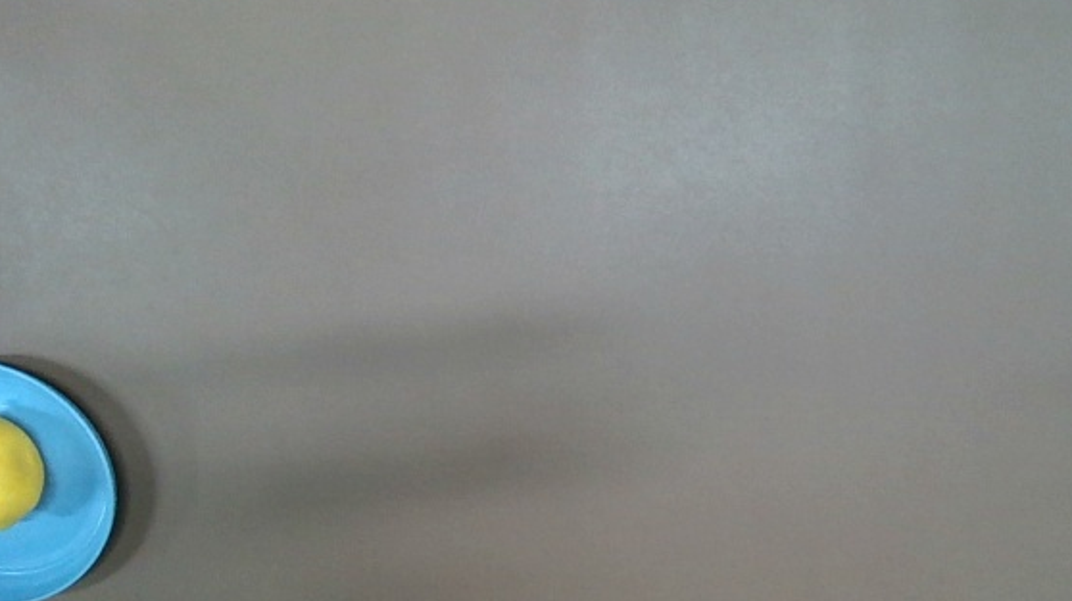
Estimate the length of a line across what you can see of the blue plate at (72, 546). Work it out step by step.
Physical size ≈ 16.3 cm
Edge pixels: (54, 390), (54, 594)
Size in the image = 594 - 390 = 204 px
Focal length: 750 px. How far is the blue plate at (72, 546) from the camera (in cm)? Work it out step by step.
Depth = focal length * physical size / size in the image = 750 * 16.3 / 204 = 59.9 cm
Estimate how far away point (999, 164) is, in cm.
55.4
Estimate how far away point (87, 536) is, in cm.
57.7
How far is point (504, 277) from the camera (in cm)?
56.1
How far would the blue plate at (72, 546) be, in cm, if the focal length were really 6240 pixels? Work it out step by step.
Depth = focal length * physical size / size in the image = 6240 * 16.3 / 204 = 498.6 cm
